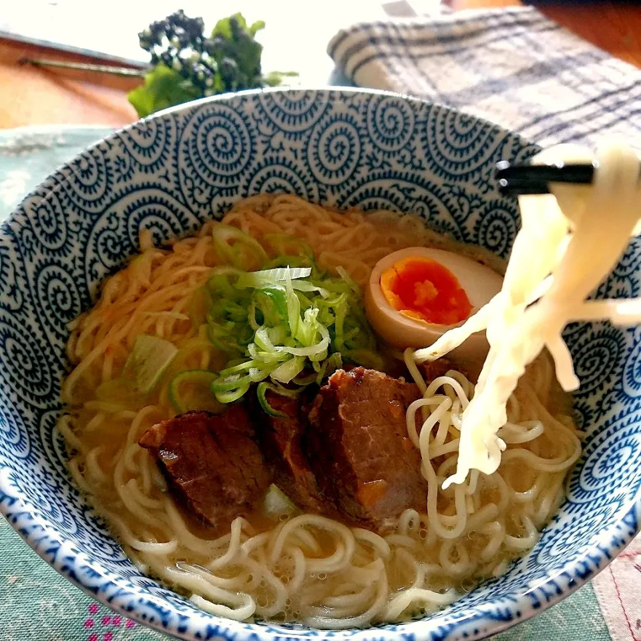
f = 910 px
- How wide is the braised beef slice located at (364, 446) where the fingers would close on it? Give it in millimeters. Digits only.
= 33
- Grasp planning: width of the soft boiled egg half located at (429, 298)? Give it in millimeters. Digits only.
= 46
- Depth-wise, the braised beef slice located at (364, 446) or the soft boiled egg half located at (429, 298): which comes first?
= braised beef slice
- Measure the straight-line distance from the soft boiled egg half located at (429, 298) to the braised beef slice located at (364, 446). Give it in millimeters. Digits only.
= 73
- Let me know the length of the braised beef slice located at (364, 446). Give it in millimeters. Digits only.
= 51
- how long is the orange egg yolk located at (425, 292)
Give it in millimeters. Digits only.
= 36
